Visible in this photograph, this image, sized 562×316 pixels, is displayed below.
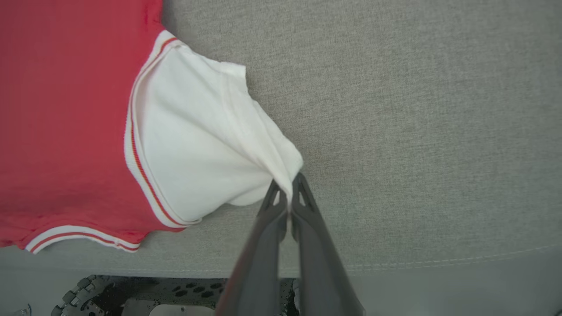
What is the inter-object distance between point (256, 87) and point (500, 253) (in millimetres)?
220

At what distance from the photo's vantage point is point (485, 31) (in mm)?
143

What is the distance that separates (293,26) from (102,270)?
0.285m

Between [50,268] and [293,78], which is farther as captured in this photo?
[50,268]

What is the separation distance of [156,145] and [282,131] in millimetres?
85

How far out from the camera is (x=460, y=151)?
147 mm

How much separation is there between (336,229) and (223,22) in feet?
0.610

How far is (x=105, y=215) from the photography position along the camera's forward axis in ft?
0.590

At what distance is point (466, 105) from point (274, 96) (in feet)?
0.446

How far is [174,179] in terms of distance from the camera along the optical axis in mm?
137

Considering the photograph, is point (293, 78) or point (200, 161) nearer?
point (200, 161)

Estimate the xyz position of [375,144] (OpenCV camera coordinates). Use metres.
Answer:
(0.068, -0.010, 0.155)

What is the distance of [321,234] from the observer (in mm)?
69

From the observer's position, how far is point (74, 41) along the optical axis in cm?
17.7

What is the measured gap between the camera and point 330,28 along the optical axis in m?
0.158

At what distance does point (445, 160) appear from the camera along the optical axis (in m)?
0.149

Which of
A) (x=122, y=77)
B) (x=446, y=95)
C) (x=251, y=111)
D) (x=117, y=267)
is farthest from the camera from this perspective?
(x=117, y=267)

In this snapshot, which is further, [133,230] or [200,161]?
[133,230]

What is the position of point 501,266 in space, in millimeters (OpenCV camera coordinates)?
(165, 81, 152)

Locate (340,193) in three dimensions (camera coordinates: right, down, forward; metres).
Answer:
(0.045, 0.027, 0.161)

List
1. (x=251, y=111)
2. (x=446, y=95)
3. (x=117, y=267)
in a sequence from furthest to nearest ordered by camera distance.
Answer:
(x=117, y=267), (x=446, y=95), (x=251, y=111)

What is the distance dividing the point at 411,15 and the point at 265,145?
0.146m

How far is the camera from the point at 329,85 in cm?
15.8
